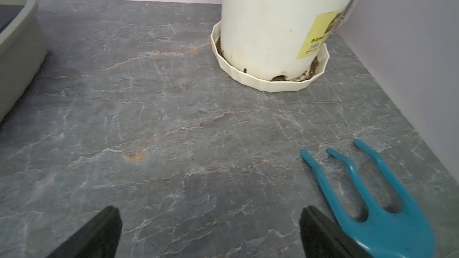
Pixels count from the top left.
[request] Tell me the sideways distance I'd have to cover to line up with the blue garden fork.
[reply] Right: 13.9 cm.
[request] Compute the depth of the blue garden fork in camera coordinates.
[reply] 14.1 cm.
